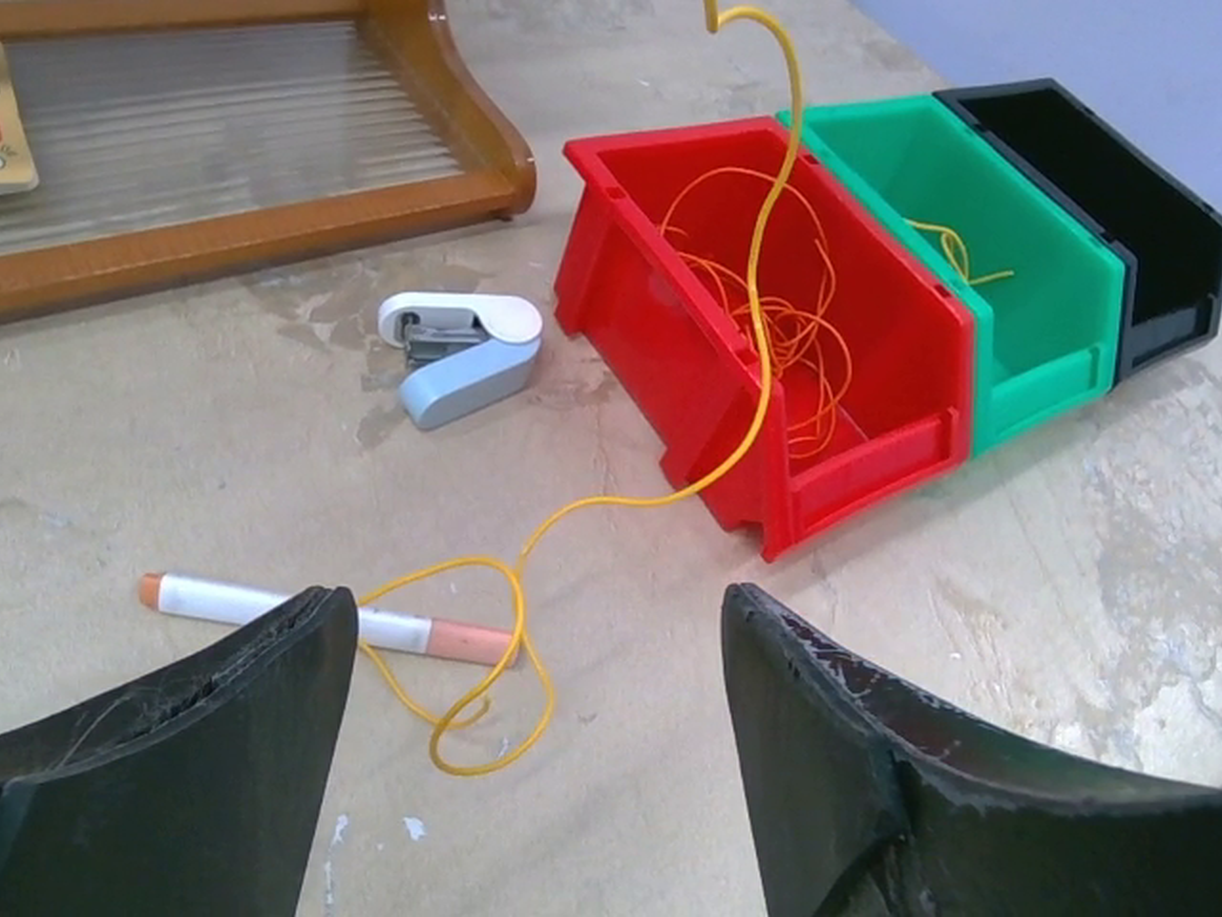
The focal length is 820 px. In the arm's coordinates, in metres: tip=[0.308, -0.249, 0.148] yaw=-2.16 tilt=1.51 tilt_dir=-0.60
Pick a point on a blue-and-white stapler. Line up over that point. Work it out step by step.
Blue-and-white stapler: at (466, 335)
Spot straight below the gripper: (450, 817)
Gap right in the image ≈ -0.014 m
Gap up in the image ≈ 0.179 m
Image right, in the arm's axes = (cos(yaw), sin(yaw)) = (cos(-2.16), sin(-2.16)) = (-0.556, -0.831)
Image up, in the arm's axes = (-sin(yaw), cos(yaw)) = (0.831, -0.556)
Move = gap right × image right + gap up × image up = -0.014 × (-0.556, -0.831) + 0.179 × (0.831, -0.556) = (0.157, -0.088) m
Goal = tip + move = (0.308, -0.249) + (0.157, -0.088) = (0.465, -0.337) m
Length of the move = √(0.157² + (-0.088)²) = 0.180 m
Lined up to begin with (within 0.02 m)? 0.180 ≥ 0.02, so no
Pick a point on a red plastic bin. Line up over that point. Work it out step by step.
Red plastic bin: at (640, 304)
Spot straight below the gripper: (450, 817)
Gap right in the image ≈ 0.052 m
Gap up in the image ≈ 0.186 m
Image right, in the arm's axes = (cos(yaw), sin(yaw)) = (cos(-2.16), sin(-2.16)) = (-0.556, -0.831)
Image up, in the arm's axes = (-sin(yaw), cos(yaw)) = (0.831, -0.556)
Move = gap right × image right + gap up × image up = 0.052 × (-0.556, -0.831) + 0.186 × (0.831, -0.556) = (0.126, -0.147) m
Goal = tip + move = (0.308, -0.249) + (0.126, -0.147) = (0.434, -0.396) m
Length of the move = √(0.126² + (-0.147)²) = 0.194 m
Lined up to begin with (within 0.02 m)? 0.194 ≥ 0.02, so no
